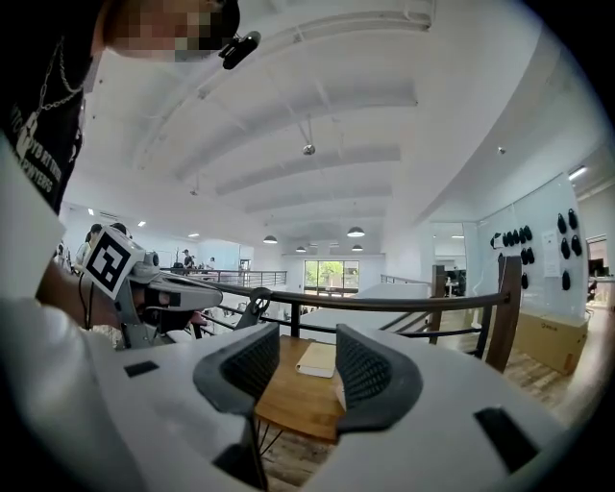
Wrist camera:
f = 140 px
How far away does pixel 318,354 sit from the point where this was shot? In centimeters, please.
62 centimeters
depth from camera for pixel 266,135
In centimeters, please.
217 centimeters
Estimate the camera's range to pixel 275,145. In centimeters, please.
265 centimeters
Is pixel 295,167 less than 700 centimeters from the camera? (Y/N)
Y
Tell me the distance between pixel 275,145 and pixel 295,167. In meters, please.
0.84 meters
